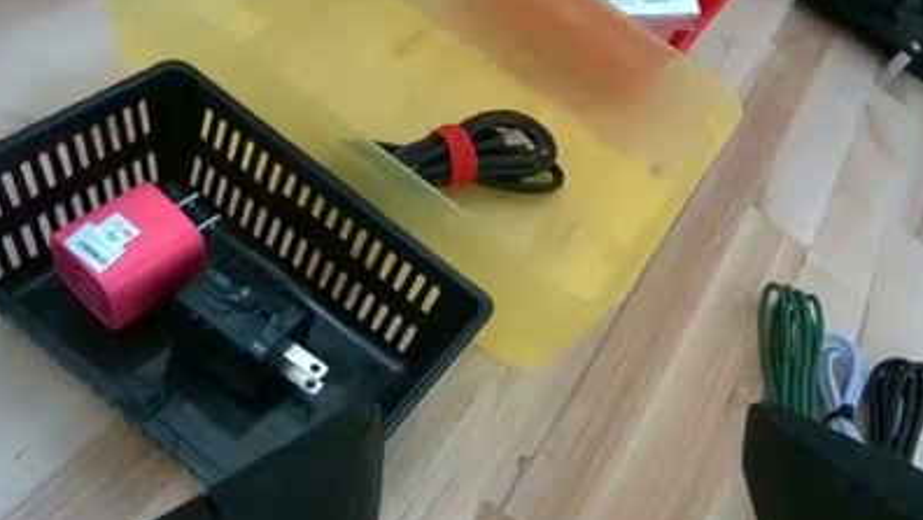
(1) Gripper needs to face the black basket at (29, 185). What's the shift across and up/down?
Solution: 16.9 cm to the left, 0.8 cm up
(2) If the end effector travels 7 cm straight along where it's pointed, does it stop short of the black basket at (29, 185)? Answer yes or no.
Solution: yes
